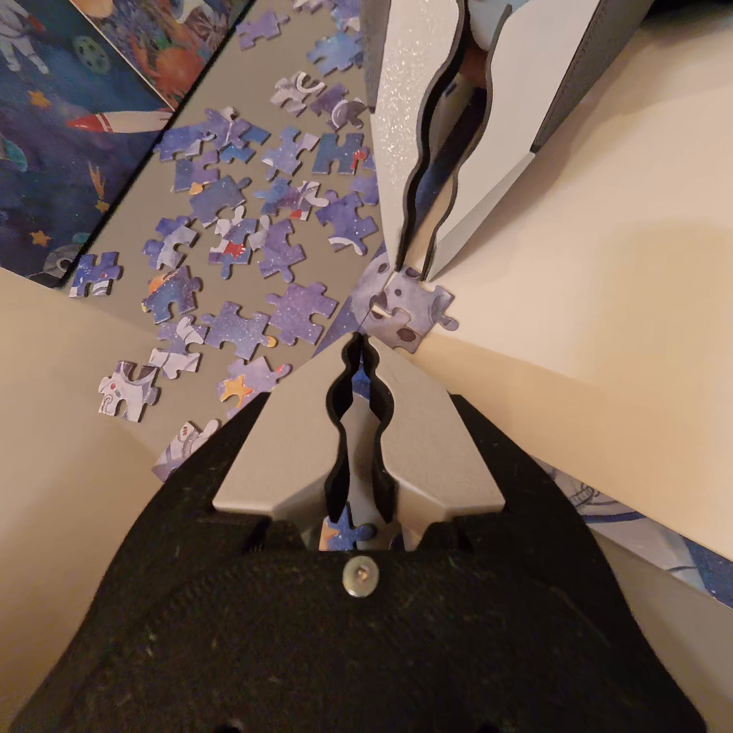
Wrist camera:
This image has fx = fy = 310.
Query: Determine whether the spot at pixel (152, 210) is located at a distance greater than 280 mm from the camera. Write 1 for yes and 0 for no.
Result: 0
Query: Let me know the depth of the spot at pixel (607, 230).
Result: 15.2 cm
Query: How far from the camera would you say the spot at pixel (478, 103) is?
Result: 18.4 cm
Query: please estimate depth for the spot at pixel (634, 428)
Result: 13.0 cm
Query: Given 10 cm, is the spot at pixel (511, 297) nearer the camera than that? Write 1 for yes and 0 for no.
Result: 0
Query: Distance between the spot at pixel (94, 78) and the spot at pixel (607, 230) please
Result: 30.6 cm
